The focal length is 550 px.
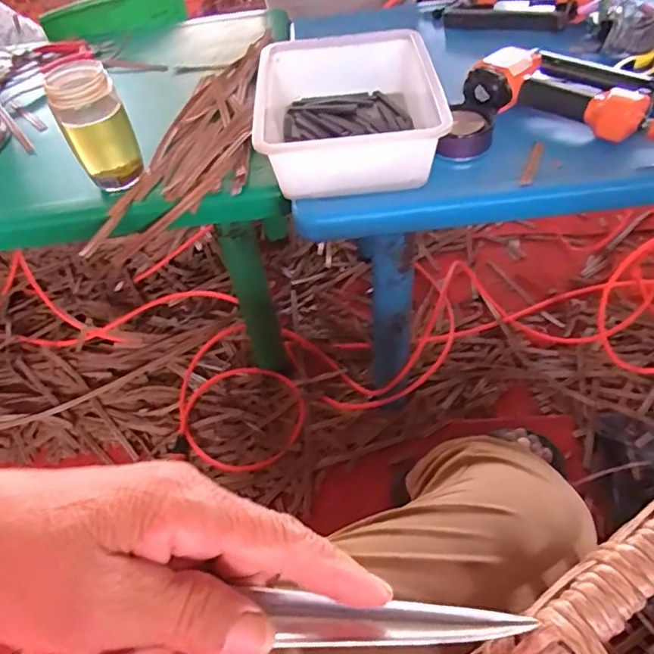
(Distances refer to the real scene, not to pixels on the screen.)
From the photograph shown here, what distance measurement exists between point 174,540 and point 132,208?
1.906ft

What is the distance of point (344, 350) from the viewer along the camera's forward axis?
1103 mm

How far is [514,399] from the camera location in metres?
1.005

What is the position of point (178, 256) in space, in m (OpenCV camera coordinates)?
(-0.348, -0.166, 1.284)

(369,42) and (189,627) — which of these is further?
(369,42)

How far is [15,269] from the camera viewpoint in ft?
4.072

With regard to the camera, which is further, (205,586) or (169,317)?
(169,317)

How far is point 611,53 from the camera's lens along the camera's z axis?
770mm

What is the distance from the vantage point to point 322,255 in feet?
4.236

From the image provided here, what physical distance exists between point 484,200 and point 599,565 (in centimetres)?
46.2

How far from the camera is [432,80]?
0.608 m

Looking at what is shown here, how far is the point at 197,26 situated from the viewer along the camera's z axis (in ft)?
3.357

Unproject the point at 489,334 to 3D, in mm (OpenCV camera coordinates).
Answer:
(327, 16, 1105)

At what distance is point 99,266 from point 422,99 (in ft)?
2.895

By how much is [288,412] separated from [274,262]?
1.440ft

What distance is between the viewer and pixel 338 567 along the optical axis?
0.199 meters

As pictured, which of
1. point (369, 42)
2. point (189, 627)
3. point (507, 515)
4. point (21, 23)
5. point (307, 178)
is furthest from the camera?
point (21, 23)

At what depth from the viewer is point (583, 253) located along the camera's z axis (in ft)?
3.984

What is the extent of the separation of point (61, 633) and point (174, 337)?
3.366 ft

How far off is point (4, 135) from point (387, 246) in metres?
0.598

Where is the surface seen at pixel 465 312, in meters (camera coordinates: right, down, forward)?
(0.294, -0.030, 1.160)

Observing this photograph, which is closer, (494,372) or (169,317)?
(494,372)

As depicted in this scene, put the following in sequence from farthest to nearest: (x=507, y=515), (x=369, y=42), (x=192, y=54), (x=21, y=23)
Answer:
(x=21, y=23) > (x=192, y=54) > (x=369, y=42) > (x=507, y=515)
